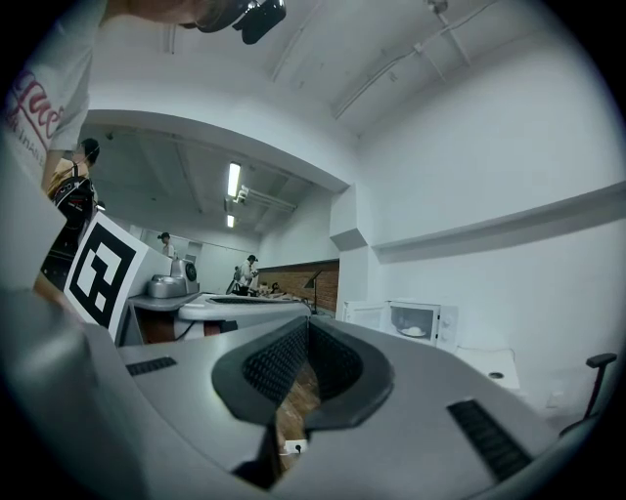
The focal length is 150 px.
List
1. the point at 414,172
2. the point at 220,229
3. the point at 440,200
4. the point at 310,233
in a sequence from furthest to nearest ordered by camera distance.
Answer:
the point at 220,229
the point at 310,233
the point at 414,172
the point at 440,200

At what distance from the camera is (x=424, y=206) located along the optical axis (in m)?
0.959

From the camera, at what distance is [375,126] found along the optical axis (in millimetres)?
1572

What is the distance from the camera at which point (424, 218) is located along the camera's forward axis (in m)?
0.942

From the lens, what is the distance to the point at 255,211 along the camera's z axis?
15.609 feet

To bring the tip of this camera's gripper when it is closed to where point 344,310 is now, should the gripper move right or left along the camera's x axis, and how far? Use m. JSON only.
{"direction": "right", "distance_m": 0.180}

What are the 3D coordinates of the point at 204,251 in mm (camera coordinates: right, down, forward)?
(-4569, 222, 5481)

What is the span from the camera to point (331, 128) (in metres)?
1.597

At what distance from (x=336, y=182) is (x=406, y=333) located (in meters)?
1.502

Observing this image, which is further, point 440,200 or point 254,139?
point 254,139

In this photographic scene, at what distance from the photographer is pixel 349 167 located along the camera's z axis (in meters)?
1.606

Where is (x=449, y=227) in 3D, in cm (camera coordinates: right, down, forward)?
(91.6, -12.9, 77.5)

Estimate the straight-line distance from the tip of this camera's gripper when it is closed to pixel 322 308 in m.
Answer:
2.008

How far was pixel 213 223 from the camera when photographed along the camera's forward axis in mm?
5797

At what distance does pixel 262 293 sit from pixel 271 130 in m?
3.689

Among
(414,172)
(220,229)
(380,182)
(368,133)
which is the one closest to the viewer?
(414,172)

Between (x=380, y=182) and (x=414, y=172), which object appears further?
(x=380, y=182)

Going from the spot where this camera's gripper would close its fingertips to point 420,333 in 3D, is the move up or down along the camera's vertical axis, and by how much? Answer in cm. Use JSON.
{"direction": "down", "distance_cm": 47.5}

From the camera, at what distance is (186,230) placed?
5203 mm

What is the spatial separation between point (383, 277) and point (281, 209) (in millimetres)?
3121

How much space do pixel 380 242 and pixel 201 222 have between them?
702.3 centimetres

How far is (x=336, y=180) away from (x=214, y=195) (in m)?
4.715

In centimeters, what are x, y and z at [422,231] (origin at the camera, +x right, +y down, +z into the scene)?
(81.4, -10.7, 94.8)

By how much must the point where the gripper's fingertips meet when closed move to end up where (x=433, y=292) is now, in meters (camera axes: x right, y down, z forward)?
(0.925, 0.297, 0.799)

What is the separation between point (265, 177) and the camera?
3168mm

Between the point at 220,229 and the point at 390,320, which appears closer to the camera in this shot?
the point at 390,320

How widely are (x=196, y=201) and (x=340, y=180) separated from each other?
5956 millimetres
